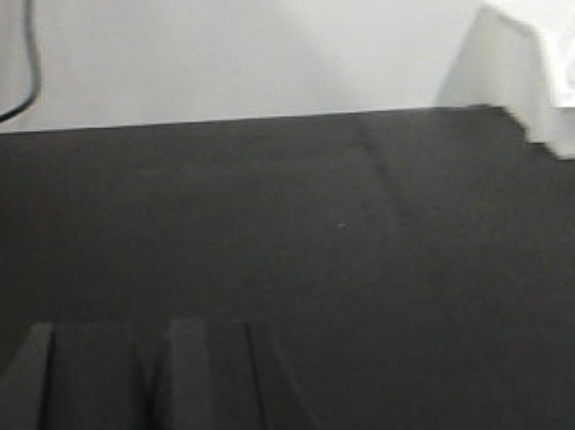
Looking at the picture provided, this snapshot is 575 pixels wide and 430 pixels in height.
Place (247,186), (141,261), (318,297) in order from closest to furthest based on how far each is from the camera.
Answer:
1. (318,297)
2. (141,261)
3. (247,186)

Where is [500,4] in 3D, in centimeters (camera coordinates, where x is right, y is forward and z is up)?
(21.4, 97.8, 21.5)

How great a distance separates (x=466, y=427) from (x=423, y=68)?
601 millimetres

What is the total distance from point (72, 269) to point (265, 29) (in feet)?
1.40

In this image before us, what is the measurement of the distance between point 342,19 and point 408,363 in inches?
21.29

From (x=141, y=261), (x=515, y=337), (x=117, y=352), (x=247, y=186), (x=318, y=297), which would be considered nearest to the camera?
(x=117, y=352)

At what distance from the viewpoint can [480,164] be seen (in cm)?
83.1

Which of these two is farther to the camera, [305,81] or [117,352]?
[305,81]

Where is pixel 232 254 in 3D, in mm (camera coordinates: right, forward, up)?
(-39, 669, -28)

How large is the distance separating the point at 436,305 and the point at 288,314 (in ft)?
0.29

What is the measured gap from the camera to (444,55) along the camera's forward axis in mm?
1005

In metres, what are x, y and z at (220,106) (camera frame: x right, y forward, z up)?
(-0.071, 1.008, 0.119)

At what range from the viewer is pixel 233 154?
34.83 inches

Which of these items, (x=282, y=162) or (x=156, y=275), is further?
(x=282, y=162)

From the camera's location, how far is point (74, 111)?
996 mm

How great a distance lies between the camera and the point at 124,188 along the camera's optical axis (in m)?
0.81

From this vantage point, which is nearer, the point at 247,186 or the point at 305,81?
the point at 247,186

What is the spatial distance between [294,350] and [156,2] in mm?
537

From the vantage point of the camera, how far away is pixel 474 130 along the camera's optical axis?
36.38 inches

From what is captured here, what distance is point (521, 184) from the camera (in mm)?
781

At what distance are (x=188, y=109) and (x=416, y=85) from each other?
0.24 meters

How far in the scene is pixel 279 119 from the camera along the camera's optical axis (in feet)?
3.27

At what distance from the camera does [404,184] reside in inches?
31.11
